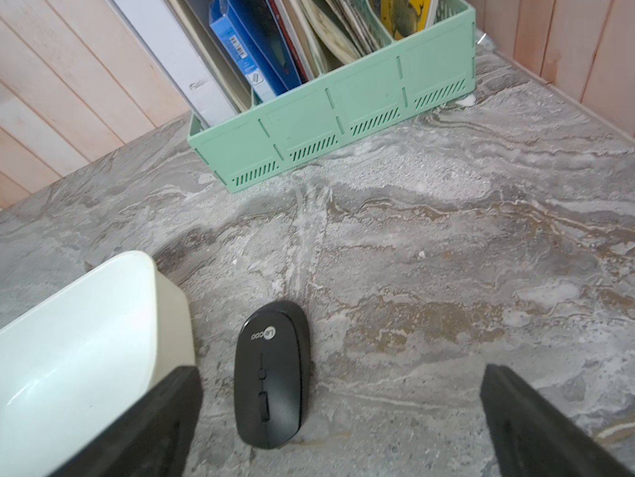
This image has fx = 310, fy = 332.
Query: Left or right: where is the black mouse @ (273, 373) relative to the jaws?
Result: left
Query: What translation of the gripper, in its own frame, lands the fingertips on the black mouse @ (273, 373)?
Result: 5.4 cm left; 12.2 cm down; 9.3 cm forward.
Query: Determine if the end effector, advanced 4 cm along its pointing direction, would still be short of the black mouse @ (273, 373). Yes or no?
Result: Yes.
